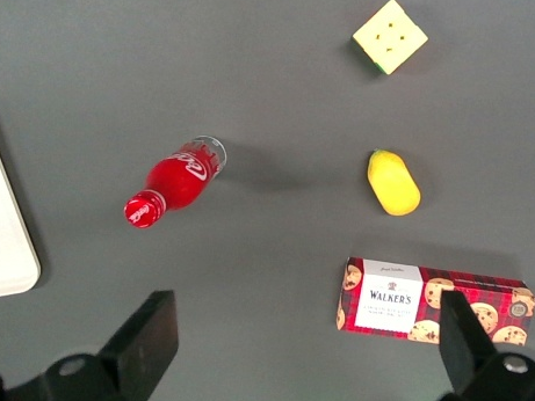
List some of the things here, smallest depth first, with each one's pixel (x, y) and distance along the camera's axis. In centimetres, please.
red soda bottle: [179, 179]; 42.9 cm
yellow lemon: [388, 175]; 50.8 cm

